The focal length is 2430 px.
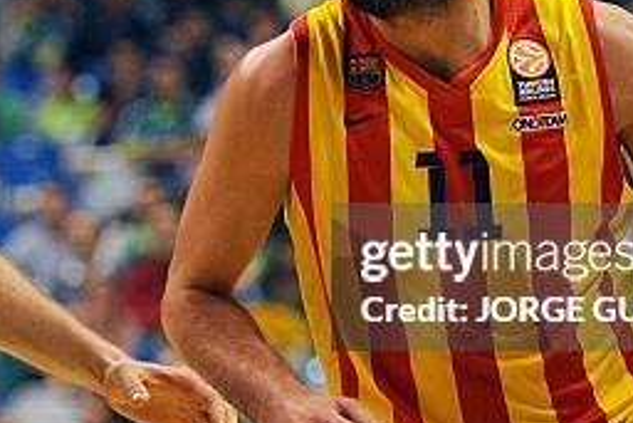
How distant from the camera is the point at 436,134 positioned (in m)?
4.76

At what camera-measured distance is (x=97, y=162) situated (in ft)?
39.7

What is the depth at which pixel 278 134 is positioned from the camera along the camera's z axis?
475cm

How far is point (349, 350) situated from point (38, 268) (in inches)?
262

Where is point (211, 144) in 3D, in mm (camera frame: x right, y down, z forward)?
(-206, -131, 4768)

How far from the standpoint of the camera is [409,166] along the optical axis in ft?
15.6

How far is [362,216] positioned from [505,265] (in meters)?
0.30

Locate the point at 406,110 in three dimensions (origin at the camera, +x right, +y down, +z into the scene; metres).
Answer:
(0.18, -0.20, 4.77)

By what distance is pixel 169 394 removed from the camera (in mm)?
4620

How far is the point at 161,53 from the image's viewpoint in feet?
42.4

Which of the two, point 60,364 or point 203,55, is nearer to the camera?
point 60,364

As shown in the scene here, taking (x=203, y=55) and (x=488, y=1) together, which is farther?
(x=203, y=55)

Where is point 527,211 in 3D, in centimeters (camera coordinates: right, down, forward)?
(41, 0, 478)

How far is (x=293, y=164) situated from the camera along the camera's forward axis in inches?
188

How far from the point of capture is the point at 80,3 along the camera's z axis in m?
13.3

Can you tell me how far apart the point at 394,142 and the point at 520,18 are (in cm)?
37

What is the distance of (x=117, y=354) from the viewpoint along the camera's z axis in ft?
15.5

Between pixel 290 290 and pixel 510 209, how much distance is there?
19.4 feet

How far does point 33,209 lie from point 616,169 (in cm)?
731

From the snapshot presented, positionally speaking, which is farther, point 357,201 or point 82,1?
point 82,1

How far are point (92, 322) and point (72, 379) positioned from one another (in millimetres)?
5885
